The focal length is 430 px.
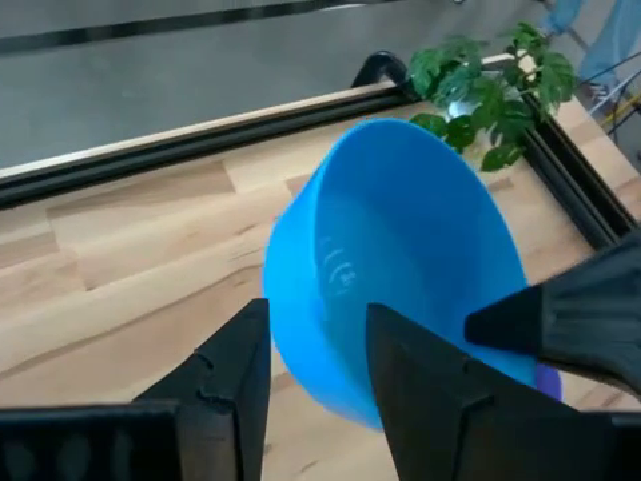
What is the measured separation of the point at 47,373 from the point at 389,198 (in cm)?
29.4

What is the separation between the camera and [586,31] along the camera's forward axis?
2436 mm

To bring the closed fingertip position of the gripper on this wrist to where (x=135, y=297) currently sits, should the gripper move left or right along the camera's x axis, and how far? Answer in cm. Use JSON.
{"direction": "left", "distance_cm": 16.1}

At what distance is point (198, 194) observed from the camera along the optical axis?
422 mm

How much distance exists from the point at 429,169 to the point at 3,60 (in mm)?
1694

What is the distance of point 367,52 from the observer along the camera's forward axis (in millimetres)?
1960

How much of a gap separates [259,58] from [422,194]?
1712mm

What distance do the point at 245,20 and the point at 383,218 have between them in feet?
6.112

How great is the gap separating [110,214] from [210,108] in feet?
4.142

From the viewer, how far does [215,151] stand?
1.466ft

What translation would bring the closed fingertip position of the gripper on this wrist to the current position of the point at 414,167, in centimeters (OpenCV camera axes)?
(4.0, -5.2, 8.2)

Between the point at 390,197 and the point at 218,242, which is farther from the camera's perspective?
the point at 218,242

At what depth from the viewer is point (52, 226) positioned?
36.1cm

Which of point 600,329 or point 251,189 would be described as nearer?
point 600,329

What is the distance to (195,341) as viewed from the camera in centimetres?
36.1

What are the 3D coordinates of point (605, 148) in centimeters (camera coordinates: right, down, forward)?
(41.6, -13.4, 66.8)

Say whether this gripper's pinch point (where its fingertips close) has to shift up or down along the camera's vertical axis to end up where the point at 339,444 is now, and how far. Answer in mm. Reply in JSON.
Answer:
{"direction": "down", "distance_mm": 152}

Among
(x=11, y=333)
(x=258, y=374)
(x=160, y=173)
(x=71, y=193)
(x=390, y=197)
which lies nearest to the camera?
(x=258, y=374)

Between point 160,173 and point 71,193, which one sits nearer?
point 71,193

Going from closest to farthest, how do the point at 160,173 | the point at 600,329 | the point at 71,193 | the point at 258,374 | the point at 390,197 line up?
the point at 258,374
the point at 600,329
the point at 390,197
the point at 71,193
the point at 160,173

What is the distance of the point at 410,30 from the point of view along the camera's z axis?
2137 mm

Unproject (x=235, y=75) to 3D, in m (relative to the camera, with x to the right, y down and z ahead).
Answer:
(-0.330, -0.636, 1.649)

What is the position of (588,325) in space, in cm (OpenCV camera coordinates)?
(9.5, 3.0, 16.1)

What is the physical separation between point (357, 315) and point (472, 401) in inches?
4.82

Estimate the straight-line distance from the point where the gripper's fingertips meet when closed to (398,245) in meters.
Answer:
0.104

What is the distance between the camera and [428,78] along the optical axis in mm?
510

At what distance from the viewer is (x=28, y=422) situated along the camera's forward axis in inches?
1.31
